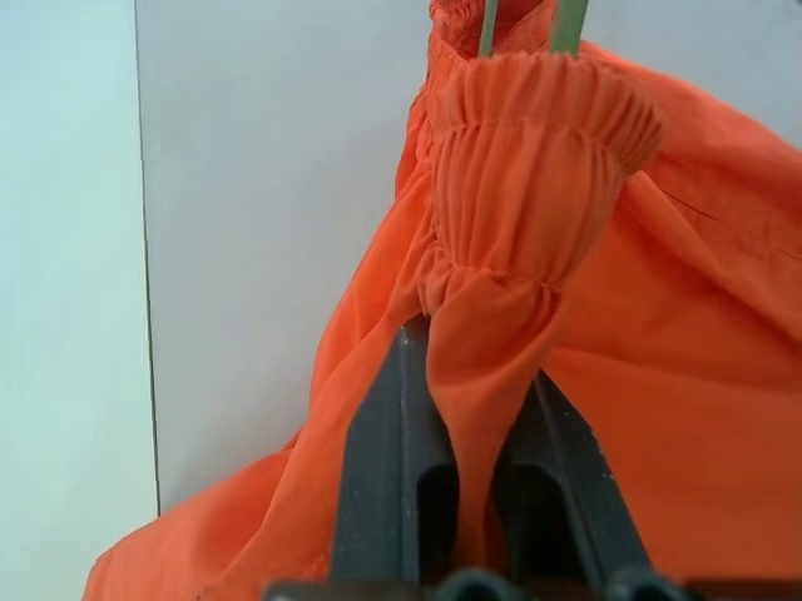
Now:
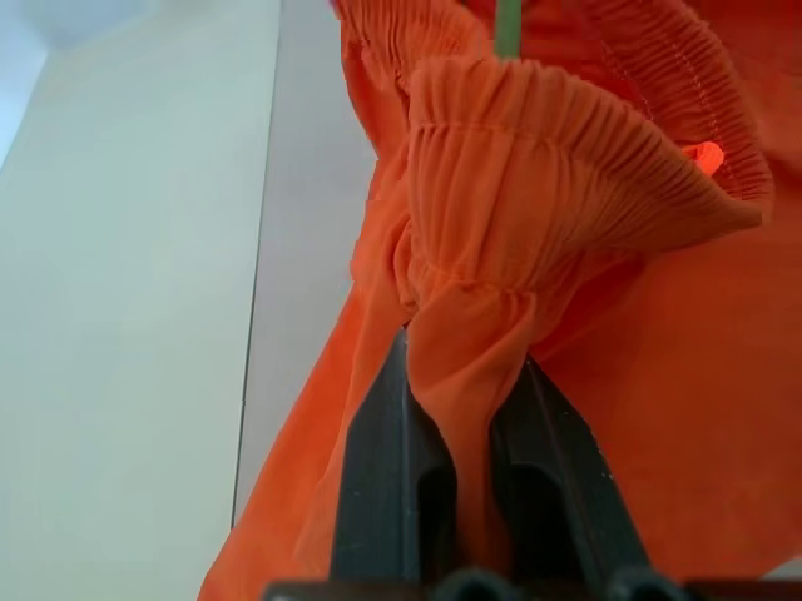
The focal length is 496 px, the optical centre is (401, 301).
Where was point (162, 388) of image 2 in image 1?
[52, 393]
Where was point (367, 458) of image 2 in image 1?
on the gripper
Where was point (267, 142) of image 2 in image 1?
[137, 86]
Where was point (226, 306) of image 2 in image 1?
[116, 291]
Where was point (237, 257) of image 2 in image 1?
[121, 232]
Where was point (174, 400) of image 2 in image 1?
[71, 405]
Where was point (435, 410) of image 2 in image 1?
moved
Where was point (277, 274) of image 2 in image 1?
[174, 252]
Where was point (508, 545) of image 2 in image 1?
on the gripper
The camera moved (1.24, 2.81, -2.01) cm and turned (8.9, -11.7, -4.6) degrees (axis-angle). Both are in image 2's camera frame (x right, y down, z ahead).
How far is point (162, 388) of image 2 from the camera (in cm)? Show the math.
In image 1: (52, 393)
Lens distortion: small
Without the rotation = (52, 393) rotated by (-8.9, 11.7, 4.6) degrees = (169, 438)
Disparity in y = 438 - 388 = 50 px
Pixels from centre = 438 - 301 = 137 px
Depth = (focal length * move down - pixels from centre * move ahead) / disparity = (496 * 2.81 - 137 * (-2.01)) / 50 = (1393.76 - (-275.37)) / 50 = 1669.13 / 50 = 33.4 cm
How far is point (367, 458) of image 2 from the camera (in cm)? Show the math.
In image 1: it moves with the camera, so can't triangulate
Depth by eye ≈ 6.1 cm
